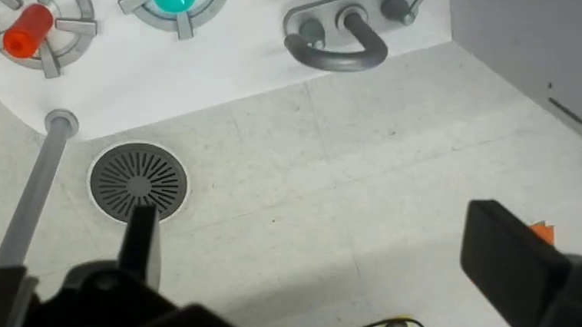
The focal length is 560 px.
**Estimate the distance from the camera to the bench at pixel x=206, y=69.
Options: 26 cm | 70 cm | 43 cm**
70 cm

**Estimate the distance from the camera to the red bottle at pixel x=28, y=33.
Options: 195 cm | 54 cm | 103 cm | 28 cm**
54 cm

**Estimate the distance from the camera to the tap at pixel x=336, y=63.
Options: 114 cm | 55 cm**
55 cm

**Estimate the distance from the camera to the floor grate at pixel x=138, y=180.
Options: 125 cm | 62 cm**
125 cm

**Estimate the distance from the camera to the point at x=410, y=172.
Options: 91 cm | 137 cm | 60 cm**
137 cm

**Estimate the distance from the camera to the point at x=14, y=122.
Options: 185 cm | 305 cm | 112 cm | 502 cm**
112 cm

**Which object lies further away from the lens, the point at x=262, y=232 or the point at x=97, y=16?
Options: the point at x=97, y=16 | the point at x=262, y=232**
the point at x=262, y=232

